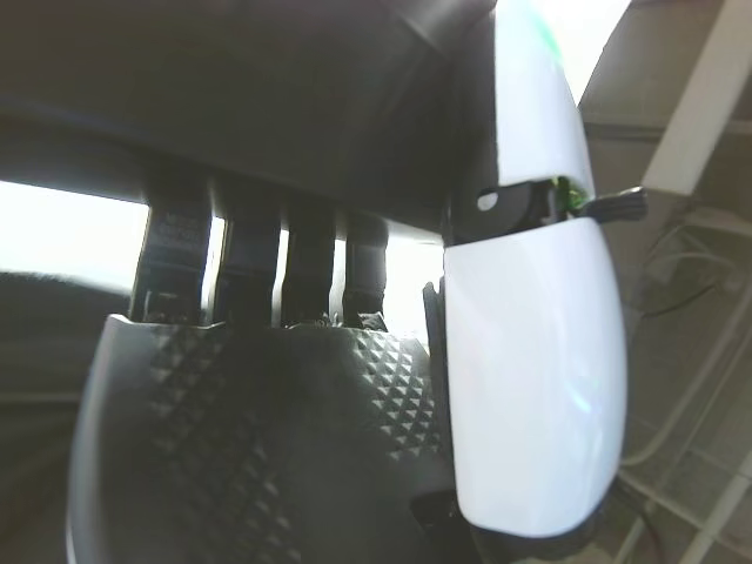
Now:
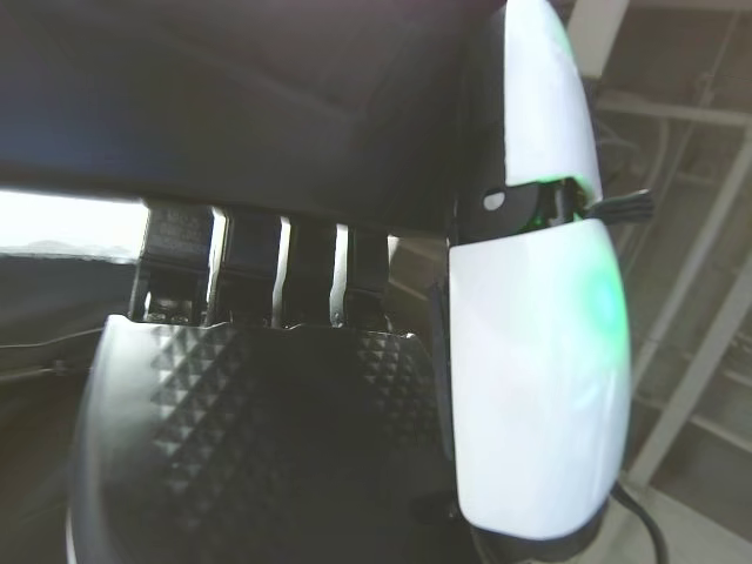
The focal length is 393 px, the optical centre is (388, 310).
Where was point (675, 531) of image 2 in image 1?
out of view
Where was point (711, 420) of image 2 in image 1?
out of view
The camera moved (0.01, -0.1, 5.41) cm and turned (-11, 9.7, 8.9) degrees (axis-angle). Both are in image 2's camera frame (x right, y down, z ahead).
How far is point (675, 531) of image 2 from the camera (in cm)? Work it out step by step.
Same point in image 1: out of view, so can't triangulate
Depth by eye ≈ 224.0 cm
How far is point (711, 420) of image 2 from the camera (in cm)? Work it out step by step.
Same point in image 1: out of view, so can't triangulate
Depth by eye ≈ 212.2 cm
